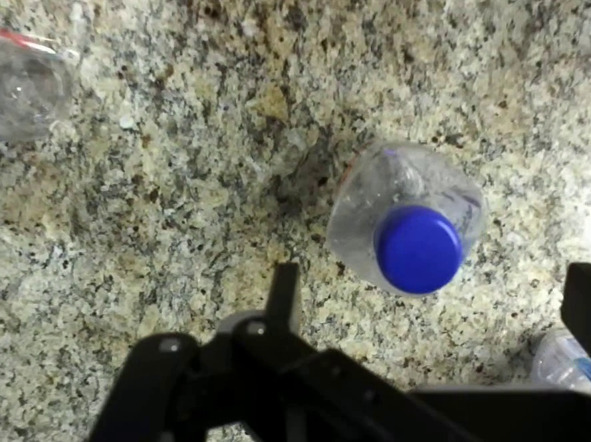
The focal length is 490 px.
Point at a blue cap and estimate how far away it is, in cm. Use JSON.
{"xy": [419, 249], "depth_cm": 16.7}
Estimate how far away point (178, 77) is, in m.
0.329
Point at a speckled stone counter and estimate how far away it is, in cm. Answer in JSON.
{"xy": [195, 196], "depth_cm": 34.7}
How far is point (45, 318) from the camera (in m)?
0.371
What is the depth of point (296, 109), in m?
0.332
